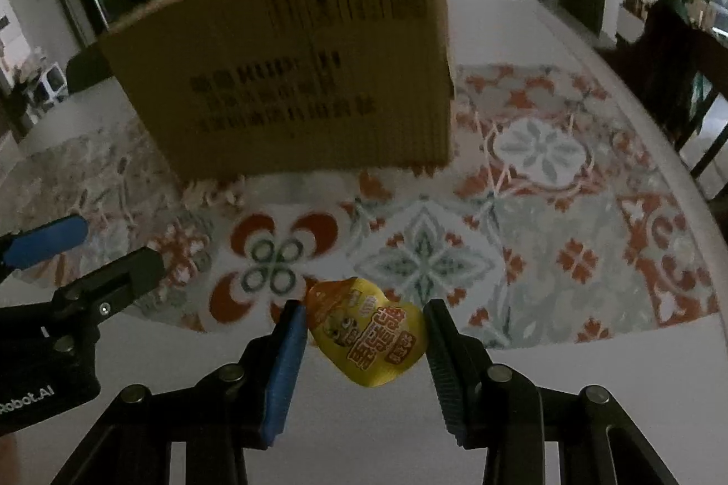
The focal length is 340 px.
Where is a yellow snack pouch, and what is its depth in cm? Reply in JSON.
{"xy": [370, 336], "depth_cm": 10.5}
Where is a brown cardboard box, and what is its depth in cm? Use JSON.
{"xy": [308, 55], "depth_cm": 17.3}
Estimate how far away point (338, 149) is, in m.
0.229
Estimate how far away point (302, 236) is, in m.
0.214
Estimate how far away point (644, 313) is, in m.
0.138
